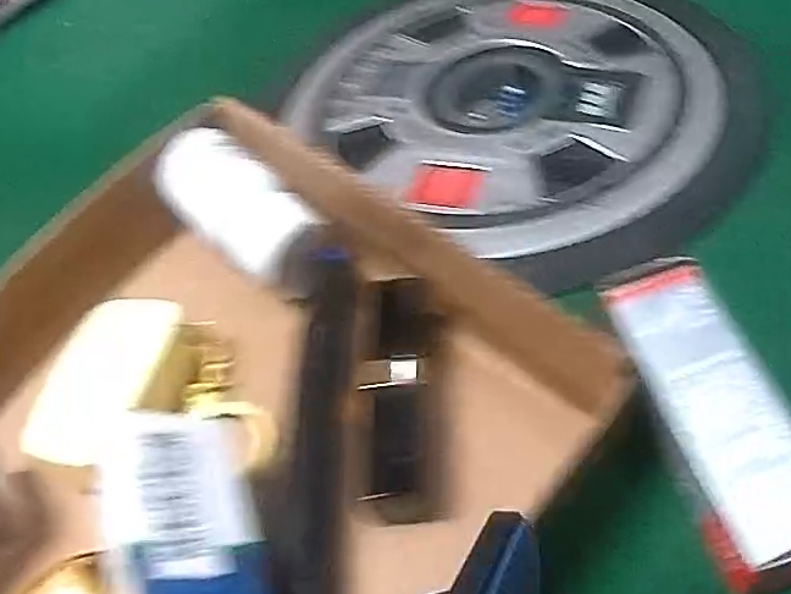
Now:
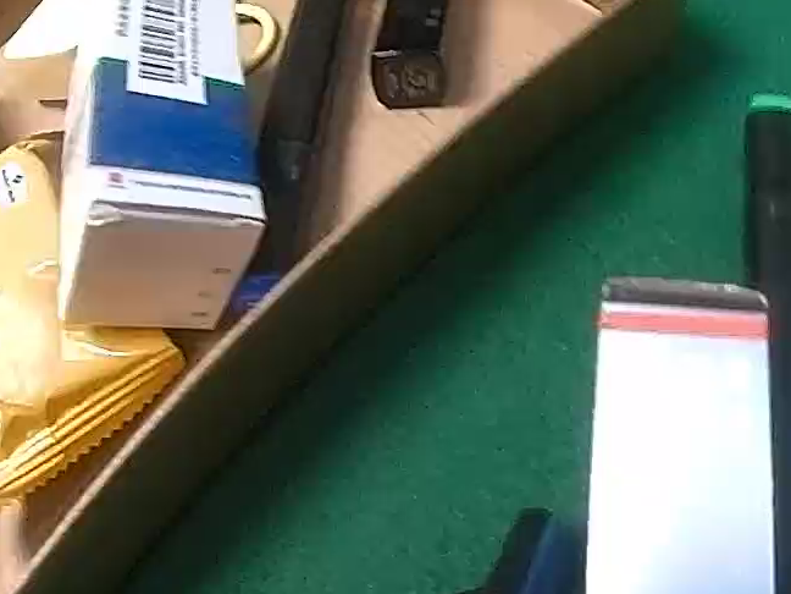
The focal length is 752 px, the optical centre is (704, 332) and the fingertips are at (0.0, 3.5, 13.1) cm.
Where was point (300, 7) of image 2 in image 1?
[286, 419]
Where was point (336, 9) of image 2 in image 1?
[318, 413]
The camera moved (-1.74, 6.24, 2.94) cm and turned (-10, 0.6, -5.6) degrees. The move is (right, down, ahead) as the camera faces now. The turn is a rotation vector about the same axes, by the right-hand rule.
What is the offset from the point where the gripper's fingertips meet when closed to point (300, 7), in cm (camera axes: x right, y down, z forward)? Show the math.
Match in image 1: (286, 419)
Lens distortion: too large to triangulate
Estimated depth ≈ 15.4 cm
Right of the camera ≈ -10.0 cm
Down from the camera ≈ -8.0 cm
Offset = (right, down, depth) − fingertips = (-10.0, -8.0, 15.4) − (0.0, 3.5, 13.1) = (-10.0, -11.5, 2.3) cm
Between the fingers? no
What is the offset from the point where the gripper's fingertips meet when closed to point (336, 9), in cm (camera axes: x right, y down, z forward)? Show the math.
Match in image 1: (318, 413)
Lens distortion: too large to triangulate
Estimated depth ≈ 15.5 cm
Right of the camera ≈ -9.0 cm
Down from the camera ≈ -7.9 cm
Offset = (right, down, depth) − fingertips = (-9.0, -7.9, 15.5) − (0.0, 3.5, 13.1) = (-9.0, -11.4, 2.4) cm
Between the fingers? no
